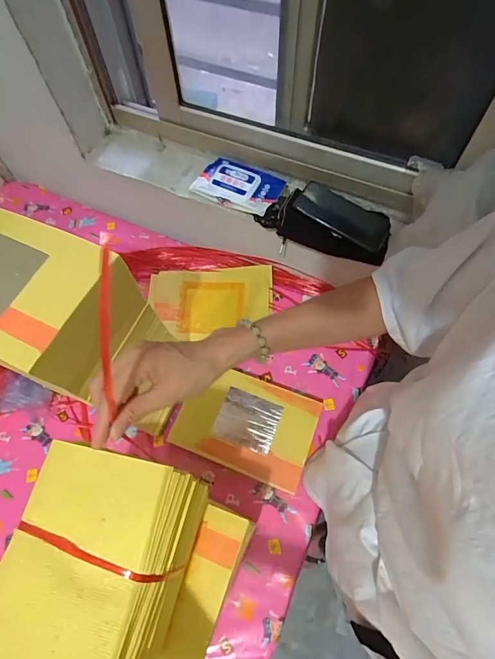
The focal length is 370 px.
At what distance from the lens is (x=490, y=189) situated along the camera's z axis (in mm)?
456

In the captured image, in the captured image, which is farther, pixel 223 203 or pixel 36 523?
pixel 223 203

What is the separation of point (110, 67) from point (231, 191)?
0.388m

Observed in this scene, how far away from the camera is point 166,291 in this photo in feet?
2.517

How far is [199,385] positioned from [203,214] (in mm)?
495

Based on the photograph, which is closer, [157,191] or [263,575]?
[263,575]

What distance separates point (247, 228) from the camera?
719mm

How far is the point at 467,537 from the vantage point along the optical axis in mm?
219

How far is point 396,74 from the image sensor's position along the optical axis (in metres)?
0.787

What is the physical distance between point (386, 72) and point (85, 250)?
73.0cm

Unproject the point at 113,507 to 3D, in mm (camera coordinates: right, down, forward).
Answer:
(-110, 147, 304)

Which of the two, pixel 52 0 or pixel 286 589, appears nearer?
pixel 286 589

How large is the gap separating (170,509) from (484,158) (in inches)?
21.32

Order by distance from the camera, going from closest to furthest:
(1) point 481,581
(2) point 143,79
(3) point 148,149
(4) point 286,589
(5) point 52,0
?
(1) point 481,581 → (4) point 286,589 → (5) point 52,0 → (3) point 148,149 → (2) point 143,79

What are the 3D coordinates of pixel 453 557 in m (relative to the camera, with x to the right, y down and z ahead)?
(0.123, 0.137, 0.221)

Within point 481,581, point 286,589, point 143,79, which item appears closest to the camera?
point 481,581

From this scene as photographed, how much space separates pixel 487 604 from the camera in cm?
19.3

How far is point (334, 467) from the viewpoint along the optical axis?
486mm

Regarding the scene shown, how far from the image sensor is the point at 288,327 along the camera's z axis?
37.1 cm

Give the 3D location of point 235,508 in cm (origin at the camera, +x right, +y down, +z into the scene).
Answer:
(-1.9, 29.0, 59.8)

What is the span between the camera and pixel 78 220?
897 millimetres

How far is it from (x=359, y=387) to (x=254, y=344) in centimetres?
39.8

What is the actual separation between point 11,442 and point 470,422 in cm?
71.6
